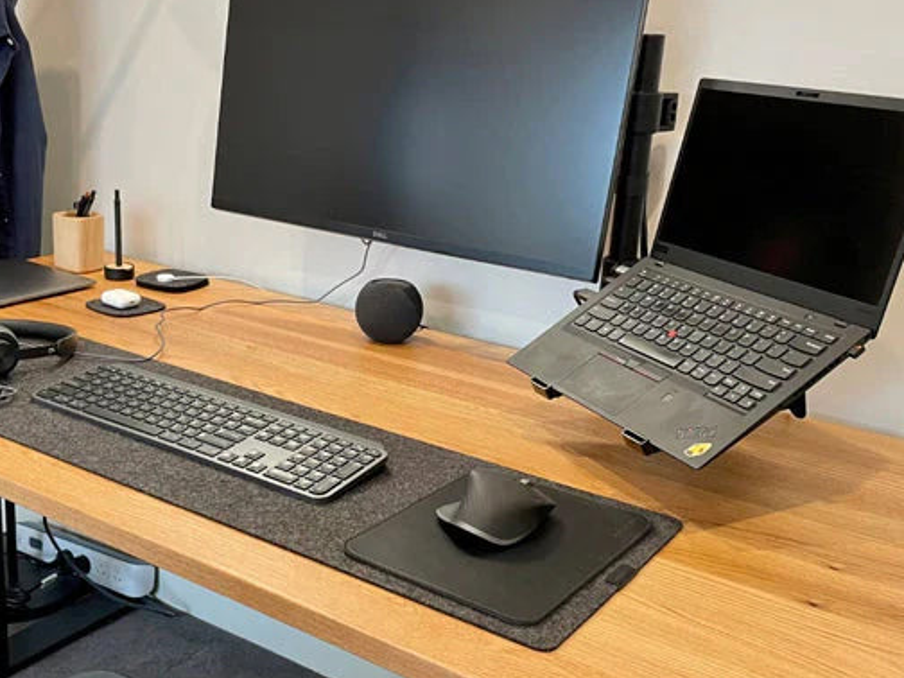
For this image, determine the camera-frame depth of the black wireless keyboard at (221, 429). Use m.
About 1.79 m.

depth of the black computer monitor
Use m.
About 2.02 m.

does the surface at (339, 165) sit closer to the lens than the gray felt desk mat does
No.

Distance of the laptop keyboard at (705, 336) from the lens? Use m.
About 1.79 m.

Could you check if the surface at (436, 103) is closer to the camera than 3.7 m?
Yes.

